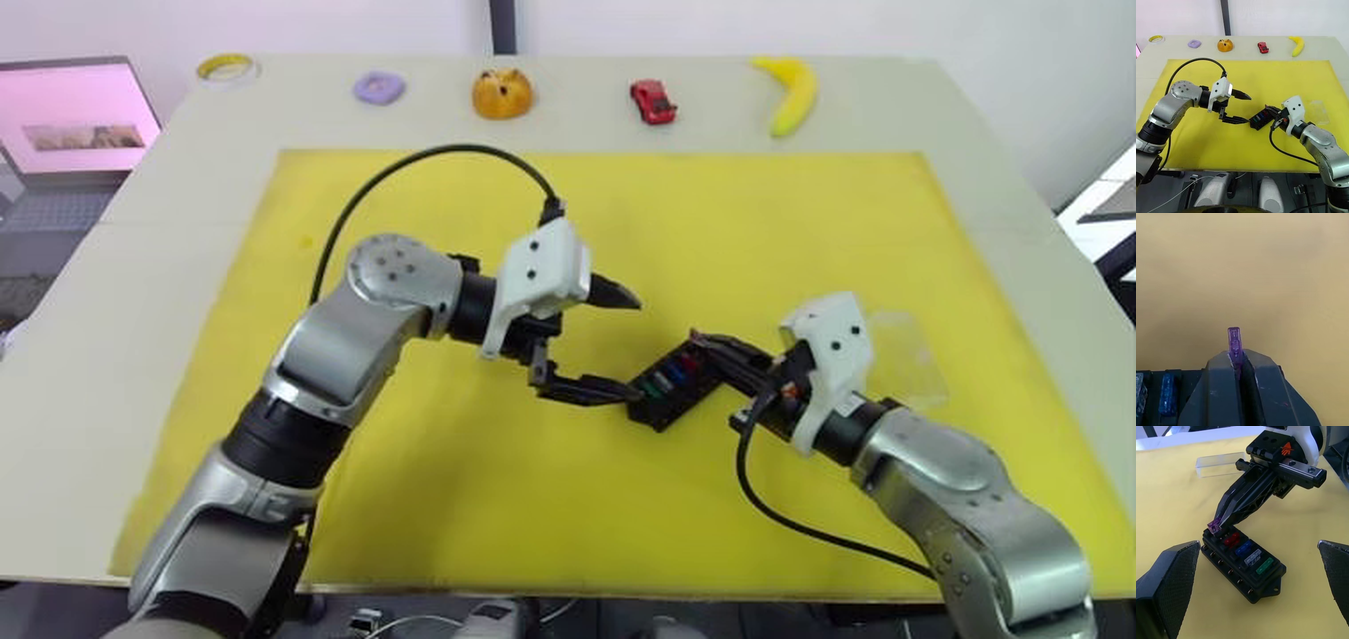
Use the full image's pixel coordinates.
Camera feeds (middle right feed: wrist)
Query: Estimate the camera's range to pixel (1254, 358).
a. 0.369 meters b. 0.041 meters c. 0.177 meters d. 0.085 meters
Result: d. 0.085 meters
Query: For this image, determine the depth of the purple fuse at (1234, 343).
a. 0.099 meters b. 0.253 meters c. 0.158 meters d. 0.404 meters
Result: a. 0.099 meters
Query: camera to pixel (1175, 413) distance pls
a. 0.193 meters b. 0.120 meters
Result: b. 0.120 meters
